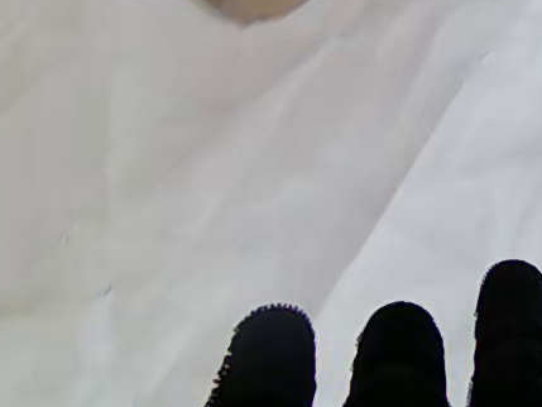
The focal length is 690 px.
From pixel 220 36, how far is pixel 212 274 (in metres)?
0.12

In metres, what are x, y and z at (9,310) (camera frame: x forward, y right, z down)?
(0.339, -0.103, 0.043)

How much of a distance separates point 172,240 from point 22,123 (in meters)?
0.09

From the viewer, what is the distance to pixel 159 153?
344 mm

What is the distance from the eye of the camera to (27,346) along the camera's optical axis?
335 millimetres

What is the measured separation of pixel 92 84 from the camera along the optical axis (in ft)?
1.16

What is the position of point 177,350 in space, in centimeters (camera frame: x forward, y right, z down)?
(32.8, -3.6, 6.2)

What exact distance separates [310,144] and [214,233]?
2.30 inches

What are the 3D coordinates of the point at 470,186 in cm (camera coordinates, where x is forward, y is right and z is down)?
(32.4, 9.4, -0.7)

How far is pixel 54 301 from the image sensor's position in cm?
33.7

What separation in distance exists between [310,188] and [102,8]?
132mm

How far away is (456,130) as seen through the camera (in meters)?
0.33

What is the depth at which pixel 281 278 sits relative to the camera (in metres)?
0.33

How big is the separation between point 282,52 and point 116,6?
0.08 metres

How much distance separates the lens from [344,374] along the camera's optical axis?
0.32 meters

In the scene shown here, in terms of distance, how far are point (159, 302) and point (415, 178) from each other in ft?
0.41

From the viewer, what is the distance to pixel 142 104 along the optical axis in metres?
0.35

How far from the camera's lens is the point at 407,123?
0.33m
